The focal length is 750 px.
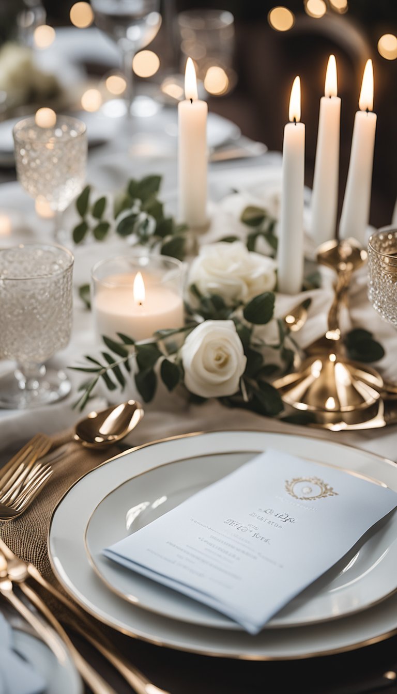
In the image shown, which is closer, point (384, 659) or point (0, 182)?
point (384, 659)

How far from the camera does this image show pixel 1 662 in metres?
0.50

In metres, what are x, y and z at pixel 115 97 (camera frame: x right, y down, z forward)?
(-0.22, -0.66, 1.97)

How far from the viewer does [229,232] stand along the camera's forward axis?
1.15 meters

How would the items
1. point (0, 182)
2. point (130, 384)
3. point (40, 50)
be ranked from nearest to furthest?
point (130, 384), point (0, 182), point (40, 50)

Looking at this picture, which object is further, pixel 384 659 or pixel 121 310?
pixel 121 310

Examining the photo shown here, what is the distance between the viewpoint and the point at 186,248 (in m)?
1.12

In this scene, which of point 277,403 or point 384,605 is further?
point 277,403

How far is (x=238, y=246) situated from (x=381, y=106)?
160cm

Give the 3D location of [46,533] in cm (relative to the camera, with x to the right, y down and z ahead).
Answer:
(-13, 16, 66)

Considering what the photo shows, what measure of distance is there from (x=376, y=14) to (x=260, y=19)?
1.21 m

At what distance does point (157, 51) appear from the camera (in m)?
2.32

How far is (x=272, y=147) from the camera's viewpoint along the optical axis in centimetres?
258

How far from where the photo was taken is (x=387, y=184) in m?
2.32

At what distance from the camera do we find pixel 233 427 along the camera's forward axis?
2.73 feet

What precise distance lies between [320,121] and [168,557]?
0.62 meters

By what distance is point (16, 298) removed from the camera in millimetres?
831

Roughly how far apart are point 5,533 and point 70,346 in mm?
389

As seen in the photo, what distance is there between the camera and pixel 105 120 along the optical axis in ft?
5.88

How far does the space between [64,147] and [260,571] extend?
0.81 m

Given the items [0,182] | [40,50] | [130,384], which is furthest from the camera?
[40,50]

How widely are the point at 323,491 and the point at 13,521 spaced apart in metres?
0.28

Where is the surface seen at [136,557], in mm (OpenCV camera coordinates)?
(-48, 163, 581)
